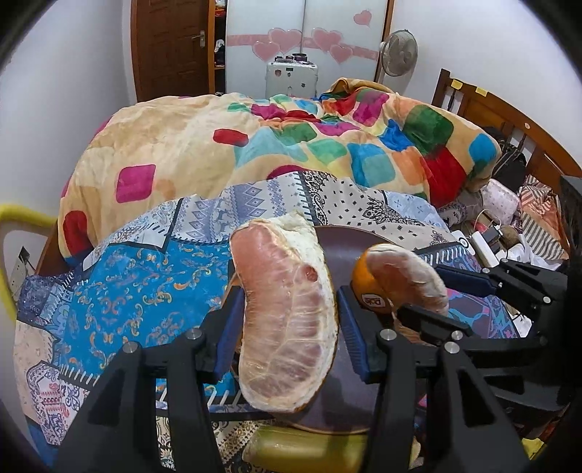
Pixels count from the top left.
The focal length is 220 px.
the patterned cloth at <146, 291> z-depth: 177 millimetres.
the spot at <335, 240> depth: 227 millimetres.
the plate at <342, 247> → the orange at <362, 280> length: 62 millimetres.
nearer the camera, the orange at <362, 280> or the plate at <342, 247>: The orange.
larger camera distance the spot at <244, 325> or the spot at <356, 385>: The spot at <356, 385>.
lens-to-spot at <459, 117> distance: 439 millimetres.
